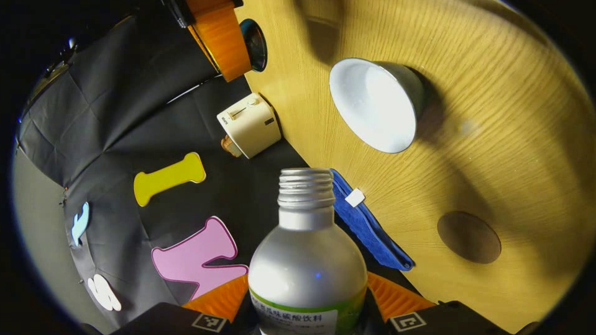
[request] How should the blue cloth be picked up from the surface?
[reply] It should be pinched gently at a fold and lifted slowly.
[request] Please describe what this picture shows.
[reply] A wide-angle view shows a gripper at a metallic container, with a white cup, a brown disc and a blue cloth on a wooden surface, and colourful cut-out shapes on a black covering.
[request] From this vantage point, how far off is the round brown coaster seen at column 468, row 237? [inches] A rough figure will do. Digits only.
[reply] 7
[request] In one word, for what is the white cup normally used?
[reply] Drinking
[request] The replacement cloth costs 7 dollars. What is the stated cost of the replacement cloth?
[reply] 7 dollars
